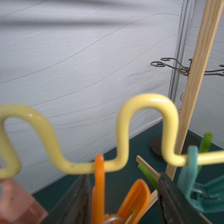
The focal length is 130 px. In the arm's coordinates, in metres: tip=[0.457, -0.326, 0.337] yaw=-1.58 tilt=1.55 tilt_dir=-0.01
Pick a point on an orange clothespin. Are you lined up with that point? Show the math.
Orange clothespin: at (99, 180)
Where the gripper would land if lowered straight down: (124, 179)
Gap right in the picture ≈ -0.016 m
Gap up in the picture ≈ -0.009 m
Picture right, in the arm's axes = (cos(yaw), sin(yaw)) = (cos(-1.58), sin(-1.58)) = (-0.009, -1.000)
Picture up, in the arm's axes = (-sin(yaw), cos(yaw)) = (1.000, -0.009)
Move = gap right · picture right + gap up · picture up = -0.016 · (-0.009, -1.000) + (-0.009) · (1.000, -0.009) = (-0.009, 0.016) m
Target = tip + move = (0.457, -0.326) + (-0.009, 0.016) = (0.448, -0.310) m
Length of the move = √((-0.009)² + 0.016²) = 0.018 m
Lined up (within 0.02 m)? 0.018 < 0.02, so yes
